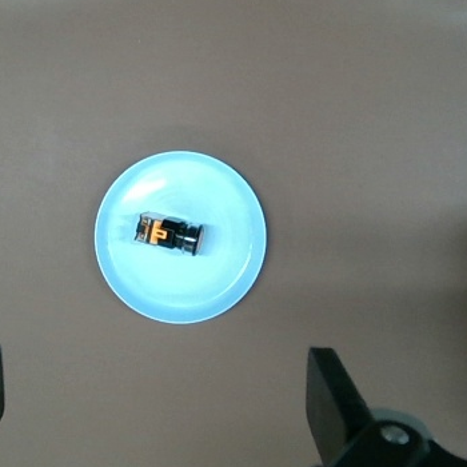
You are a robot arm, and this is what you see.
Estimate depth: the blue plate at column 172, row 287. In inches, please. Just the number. 22
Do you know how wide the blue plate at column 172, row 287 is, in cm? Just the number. 19
